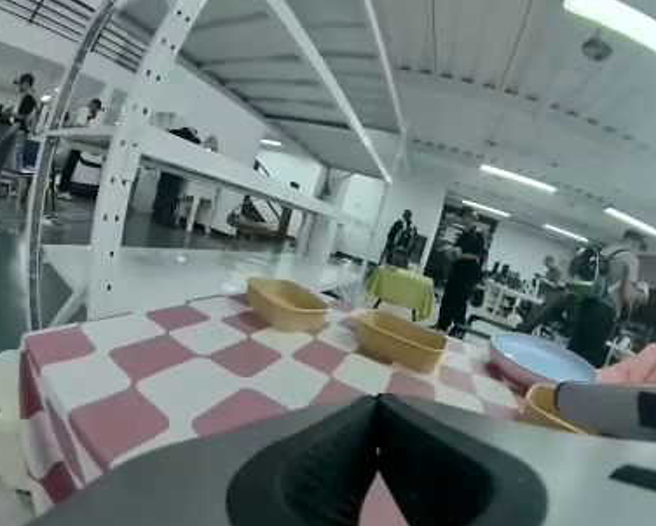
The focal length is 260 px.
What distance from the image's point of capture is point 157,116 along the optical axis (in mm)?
4147

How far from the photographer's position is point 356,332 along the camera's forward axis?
1.504 feet

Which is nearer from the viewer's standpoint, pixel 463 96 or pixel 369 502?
pixel 369 502

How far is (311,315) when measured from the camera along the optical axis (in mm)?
442

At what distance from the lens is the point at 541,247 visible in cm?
443.8

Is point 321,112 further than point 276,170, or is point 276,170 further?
point 276,170

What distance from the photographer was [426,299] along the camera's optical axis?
256.3 centimetres

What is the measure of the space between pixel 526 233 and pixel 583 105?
359.3 centimetres

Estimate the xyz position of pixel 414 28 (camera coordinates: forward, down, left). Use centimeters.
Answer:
(185.1, -215.9, -69.7)

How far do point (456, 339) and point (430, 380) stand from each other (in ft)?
0.880

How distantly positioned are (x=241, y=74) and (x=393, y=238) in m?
4.375

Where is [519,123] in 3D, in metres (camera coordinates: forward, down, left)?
(2.504, -1.781, -2.294)

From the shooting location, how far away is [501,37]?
4.902 ft

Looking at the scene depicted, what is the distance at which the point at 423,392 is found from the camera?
0.330 meters

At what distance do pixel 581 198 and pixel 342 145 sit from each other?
4.669 meters

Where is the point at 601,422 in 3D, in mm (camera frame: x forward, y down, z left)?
(92, 99, -162)

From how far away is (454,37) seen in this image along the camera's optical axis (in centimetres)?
175.3

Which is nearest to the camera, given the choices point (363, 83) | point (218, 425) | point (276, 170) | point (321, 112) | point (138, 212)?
point (218, 425)

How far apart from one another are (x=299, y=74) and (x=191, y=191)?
137.79 inches

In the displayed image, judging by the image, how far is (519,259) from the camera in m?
4.667

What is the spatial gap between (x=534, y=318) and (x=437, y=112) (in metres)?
3.201

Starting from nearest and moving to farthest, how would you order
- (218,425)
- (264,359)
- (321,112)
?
(218,425)
(264,359)
(321,112)

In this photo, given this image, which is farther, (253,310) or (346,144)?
(346,144)
